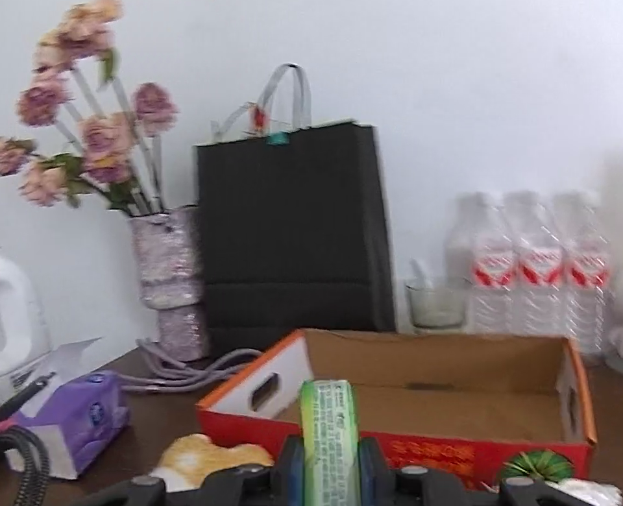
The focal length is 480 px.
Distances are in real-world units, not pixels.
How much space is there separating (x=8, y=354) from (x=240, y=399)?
0.332 metres

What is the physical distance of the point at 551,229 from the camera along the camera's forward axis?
0.557m

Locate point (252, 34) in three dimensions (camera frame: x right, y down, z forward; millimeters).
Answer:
(-93, -346, 701)

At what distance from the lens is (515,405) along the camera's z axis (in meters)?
0.459

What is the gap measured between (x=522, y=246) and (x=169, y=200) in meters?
0.567

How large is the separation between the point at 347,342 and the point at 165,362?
0.323 metres

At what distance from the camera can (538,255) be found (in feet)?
1.803

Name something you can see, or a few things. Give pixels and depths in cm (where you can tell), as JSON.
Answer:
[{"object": "green tissue pack", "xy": [333, 469], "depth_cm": 11.0}, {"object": "box", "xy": [579, 392], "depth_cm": 34.5}, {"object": "cable", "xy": [27, 472]}]

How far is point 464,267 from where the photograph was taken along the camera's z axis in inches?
24.59

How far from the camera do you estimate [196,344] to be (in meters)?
0.730

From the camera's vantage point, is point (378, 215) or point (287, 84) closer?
point (378, 215)

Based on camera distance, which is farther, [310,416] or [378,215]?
[378,215]

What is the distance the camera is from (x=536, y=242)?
0.561m

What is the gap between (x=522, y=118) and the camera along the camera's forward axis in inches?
22.68

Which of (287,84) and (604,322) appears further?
(287,84)

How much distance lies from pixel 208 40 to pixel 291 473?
0.768 meters

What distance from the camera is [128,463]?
43.8 centimetres

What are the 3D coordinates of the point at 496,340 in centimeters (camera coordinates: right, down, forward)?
(20.0, 9.1, 48.9)
